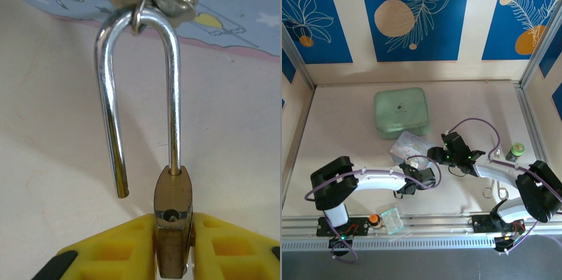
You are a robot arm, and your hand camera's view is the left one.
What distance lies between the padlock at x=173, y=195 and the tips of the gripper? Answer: I estimate 1.8 centimetres.
